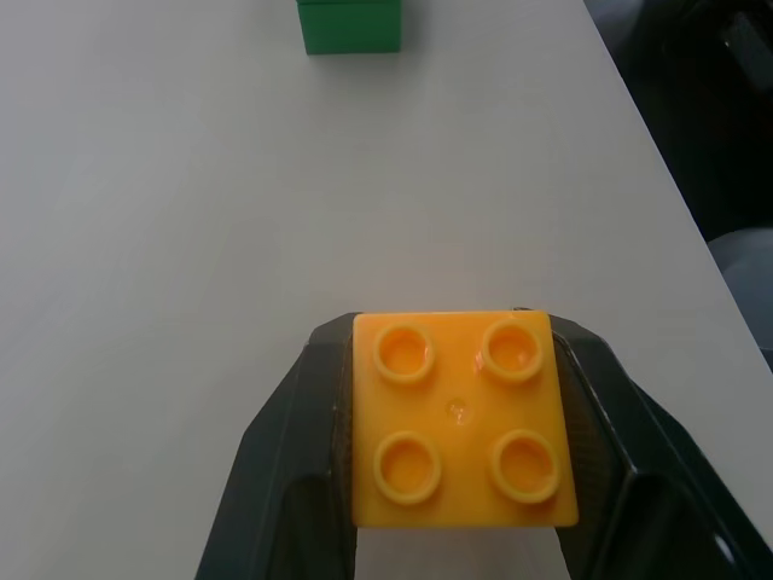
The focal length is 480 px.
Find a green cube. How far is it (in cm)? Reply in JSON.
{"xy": [342, 27], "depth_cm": 15.3}
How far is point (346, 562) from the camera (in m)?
0.068
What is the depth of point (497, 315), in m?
0.077
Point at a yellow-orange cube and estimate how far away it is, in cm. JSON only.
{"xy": [460, 444], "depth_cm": 7.1}
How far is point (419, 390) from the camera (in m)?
0.073
